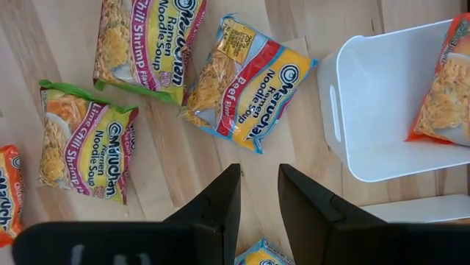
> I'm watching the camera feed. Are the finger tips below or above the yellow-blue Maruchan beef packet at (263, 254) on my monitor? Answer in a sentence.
The finger tips appear above the yellow-blue Maruchan beef packet at (263, 254) in the photo.
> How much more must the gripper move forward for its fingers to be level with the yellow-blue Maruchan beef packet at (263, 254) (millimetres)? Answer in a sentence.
The fingertips would draw level with the yellow-blue Maruchan beef packet at (263, 254) after a forward move of 136mm.
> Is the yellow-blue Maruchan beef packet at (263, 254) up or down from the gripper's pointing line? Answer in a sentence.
For pointing at the yellow-blue Maruchan beef packet at (263, 254), the required vertical shift in the gripper's frame is down.
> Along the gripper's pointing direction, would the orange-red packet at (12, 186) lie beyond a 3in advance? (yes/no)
Yes.
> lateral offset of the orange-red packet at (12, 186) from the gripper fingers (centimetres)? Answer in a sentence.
For the fingers to line up with the orange-red packet at (12, 186), the hand should shift 29cm left.
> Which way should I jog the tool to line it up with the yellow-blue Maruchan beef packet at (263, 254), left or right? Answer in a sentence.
For alignment with the yellow-blue Maruchan beef packet at (263, 254), the direction of travel is right.
